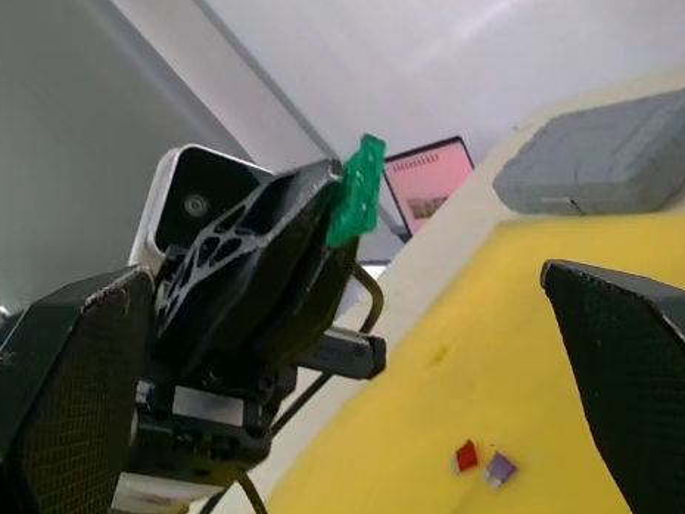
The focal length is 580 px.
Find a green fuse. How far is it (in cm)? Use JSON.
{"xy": [352, 218], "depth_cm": 11.5}
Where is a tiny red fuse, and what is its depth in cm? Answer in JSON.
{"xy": [464, 458], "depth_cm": 37.0}
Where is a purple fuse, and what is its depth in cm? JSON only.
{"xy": [500, 469], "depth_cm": 34.1}
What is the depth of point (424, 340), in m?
0.53
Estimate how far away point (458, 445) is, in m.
0.39
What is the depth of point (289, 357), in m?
0.15
